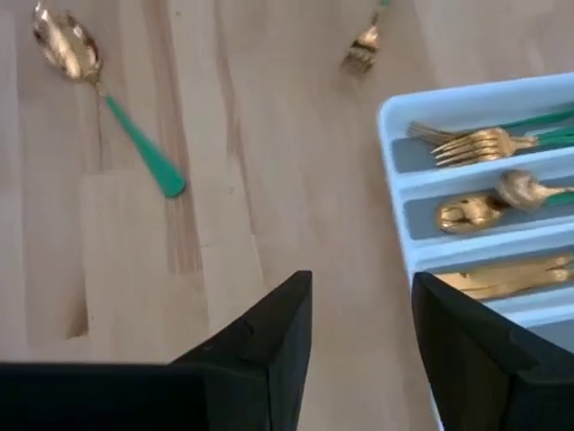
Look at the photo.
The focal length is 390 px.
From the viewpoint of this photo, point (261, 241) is 32.4 centimetres away.
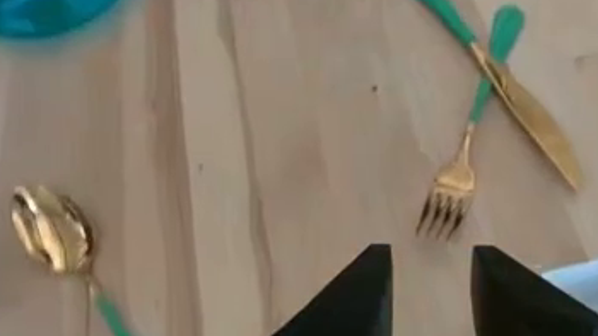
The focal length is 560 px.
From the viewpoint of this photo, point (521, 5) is 40.0 centimetres away.
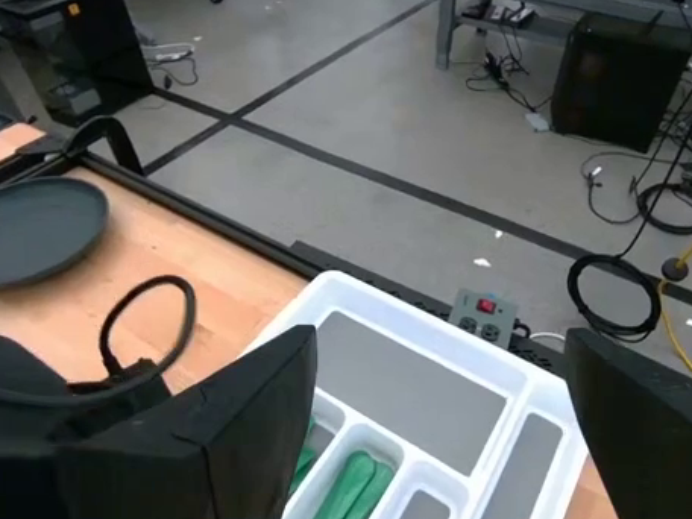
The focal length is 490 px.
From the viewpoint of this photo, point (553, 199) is 196.6 centimetres away.
